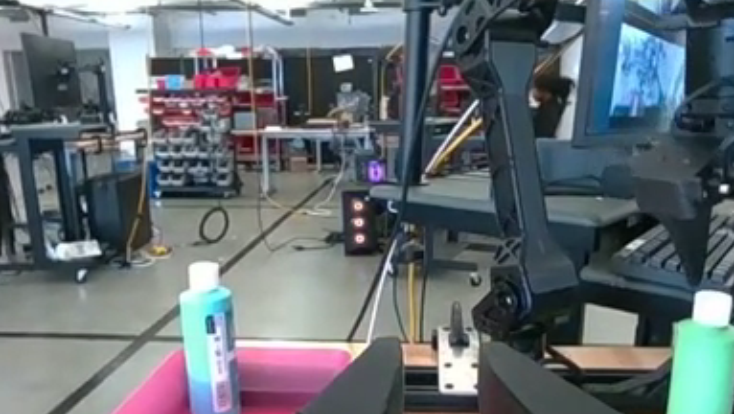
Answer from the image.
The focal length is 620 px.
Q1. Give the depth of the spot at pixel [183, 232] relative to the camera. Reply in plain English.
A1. Its depth is about 4.93m.

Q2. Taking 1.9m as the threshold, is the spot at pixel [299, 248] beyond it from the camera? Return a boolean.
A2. True

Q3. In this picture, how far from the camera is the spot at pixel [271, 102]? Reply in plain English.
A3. The spot at pixel [271, 102] sits about 5.61m away.

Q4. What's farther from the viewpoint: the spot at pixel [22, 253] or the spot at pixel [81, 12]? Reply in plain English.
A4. The spot at pixel [81, 12] is the more distant one.

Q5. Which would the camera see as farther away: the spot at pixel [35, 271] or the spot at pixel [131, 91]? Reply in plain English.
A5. Farther: the spot at pixel [131, 91]

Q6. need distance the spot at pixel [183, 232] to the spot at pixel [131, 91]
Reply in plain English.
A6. Somewhere around 1.47m.

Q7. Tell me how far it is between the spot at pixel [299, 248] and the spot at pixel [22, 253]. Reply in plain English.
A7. Roughly 1.79m.

